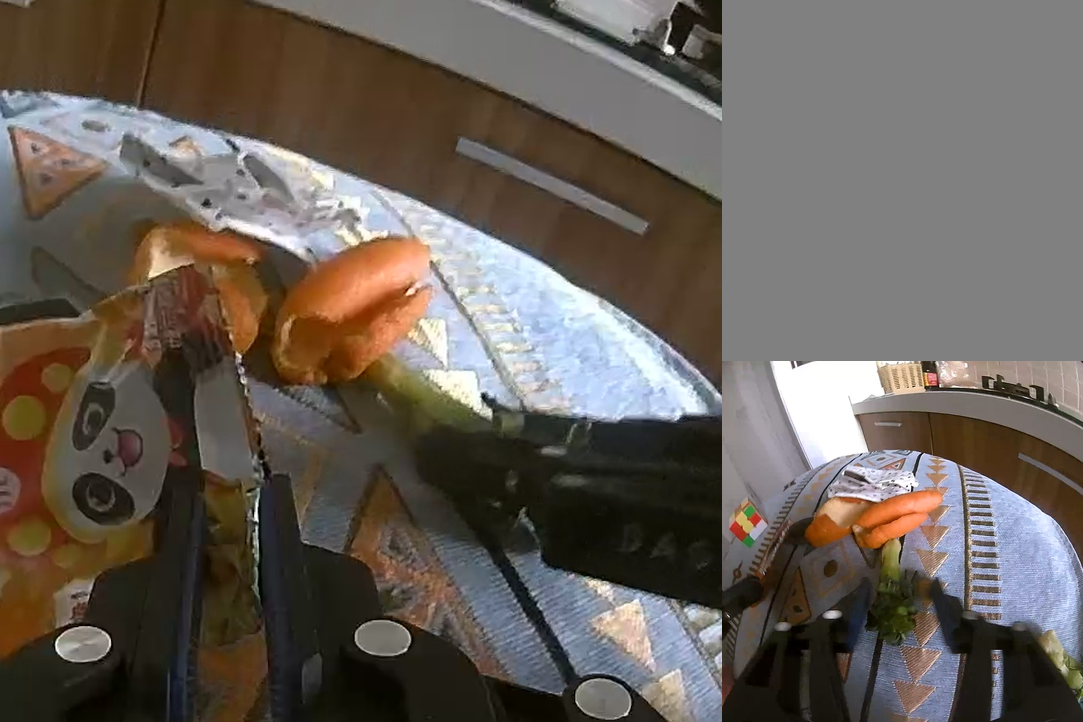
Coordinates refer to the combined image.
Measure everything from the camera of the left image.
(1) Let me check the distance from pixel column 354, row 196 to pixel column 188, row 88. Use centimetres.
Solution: Roughly 21.3 centimetres.
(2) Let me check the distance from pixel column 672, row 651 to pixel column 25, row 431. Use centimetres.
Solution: Roughly 20.0 centimetres.
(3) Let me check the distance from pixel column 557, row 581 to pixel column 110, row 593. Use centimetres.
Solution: Roughly 15.5 centimetres.
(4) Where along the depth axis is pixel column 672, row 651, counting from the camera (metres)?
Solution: Roughly 0.200 metres.
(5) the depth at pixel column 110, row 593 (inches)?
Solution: Roughly 3.4 inches.
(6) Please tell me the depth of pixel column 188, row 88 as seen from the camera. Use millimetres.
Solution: Roughly 469 millimetres.
